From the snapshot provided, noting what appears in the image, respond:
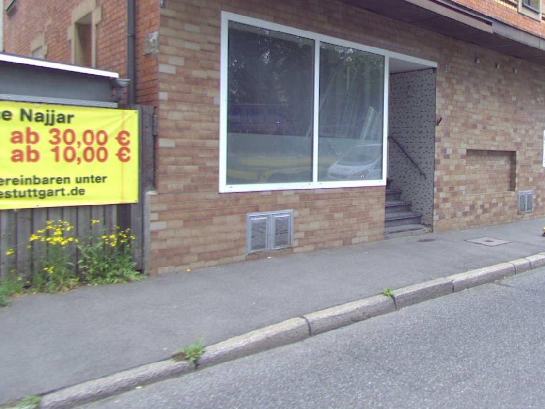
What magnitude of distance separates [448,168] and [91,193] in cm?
655

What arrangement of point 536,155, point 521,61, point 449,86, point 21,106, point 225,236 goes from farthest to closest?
point 536,155 > point 521,61 > point 449,86 > point 225,236 > point 21,106

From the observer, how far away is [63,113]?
4994mm

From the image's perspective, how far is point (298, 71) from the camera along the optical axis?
12.0 m

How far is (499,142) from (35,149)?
9.04 metres

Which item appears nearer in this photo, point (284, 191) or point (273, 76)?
point (284, 191)

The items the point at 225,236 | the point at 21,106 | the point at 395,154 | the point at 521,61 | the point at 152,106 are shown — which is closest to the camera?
the point at 21,106

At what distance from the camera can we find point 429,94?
28.9 feet

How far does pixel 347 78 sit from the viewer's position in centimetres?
800

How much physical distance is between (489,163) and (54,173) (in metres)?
8.70

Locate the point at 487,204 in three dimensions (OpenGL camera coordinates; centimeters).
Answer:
(461, -1, -1007)

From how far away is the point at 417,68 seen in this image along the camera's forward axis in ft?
29.3

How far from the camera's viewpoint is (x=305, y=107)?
1321cm

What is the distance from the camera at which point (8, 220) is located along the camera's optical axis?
15.9 ft

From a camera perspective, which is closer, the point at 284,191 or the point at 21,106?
the point at 21,106

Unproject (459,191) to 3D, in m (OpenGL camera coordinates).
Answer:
(3.71, 0.25, -9.34)

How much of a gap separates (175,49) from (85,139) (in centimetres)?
140

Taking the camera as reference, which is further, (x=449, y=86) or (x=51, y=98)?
(x=449, y=86)

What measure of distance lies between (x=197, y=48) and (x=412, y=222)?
16.9 feet

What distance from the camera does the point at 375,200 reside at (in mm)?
7857

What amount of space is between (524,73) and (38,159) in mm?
10272

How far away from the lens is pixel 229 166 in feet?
20.4

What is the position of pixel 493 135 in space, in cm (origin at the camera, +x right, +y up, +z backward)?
(478, 142, -1002)
